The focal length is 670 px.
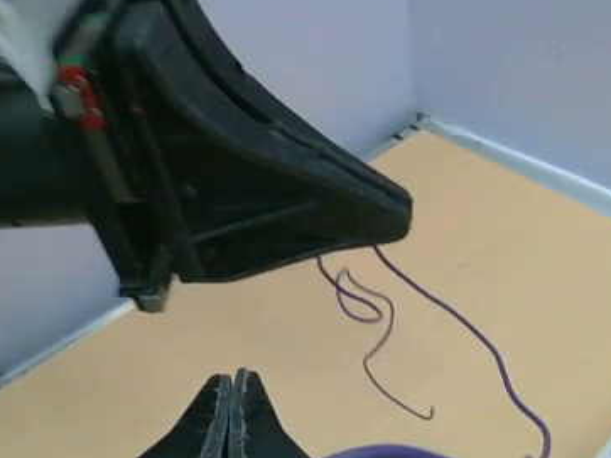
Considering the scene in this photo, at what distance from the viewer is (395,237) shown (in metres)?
0.247

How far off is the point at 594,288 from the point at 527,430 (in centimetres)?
17.7

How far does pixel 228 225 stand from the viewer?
23.3 cm

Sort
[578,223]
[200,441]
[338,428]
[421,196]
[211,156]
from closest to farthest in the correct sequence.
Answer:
[200,441] < [211,156] < [338,428] < [578,223] < [421,196]

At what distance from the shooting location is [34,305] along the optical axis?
2.380 ft

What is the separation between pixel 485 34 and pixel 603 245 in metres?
0.273

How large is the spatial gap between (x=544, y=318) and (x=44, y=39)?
0.554 meters

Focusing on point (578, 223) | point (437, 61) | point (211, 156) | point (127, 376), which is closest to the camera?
point (211, 156)

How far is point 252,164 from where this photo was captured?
0.716 feet

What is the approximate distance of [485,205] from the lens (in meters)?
0.765

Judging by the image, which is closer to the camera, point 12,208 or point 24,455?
point 12,208

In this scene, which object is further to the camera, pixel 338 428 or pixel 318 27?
pixel 318 27

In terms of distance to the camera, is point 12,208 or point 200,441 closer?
point 200,441

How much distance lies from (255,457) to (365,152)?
876 millimetres

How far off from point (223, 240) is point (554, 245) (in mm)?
544

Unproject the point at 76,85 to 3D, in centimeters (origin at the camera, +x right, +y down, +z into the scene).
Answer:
(-6.2, -3.8, 18.0)

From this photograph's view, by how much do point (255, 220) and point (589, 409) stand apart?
0.435 m

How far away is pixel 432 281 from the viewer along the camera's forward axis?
0.689 meters

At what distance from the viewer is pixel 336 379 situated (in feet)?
2.010

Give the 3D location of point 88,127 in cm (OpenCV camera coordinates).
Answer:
(-6.2, -2.9, 18.9)

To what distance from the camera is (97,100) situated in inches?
7.24

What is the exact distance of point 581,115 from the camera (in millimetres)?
741

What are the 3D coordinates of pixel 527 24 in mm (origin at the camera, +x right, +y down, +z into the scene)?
(230, -211, 736)
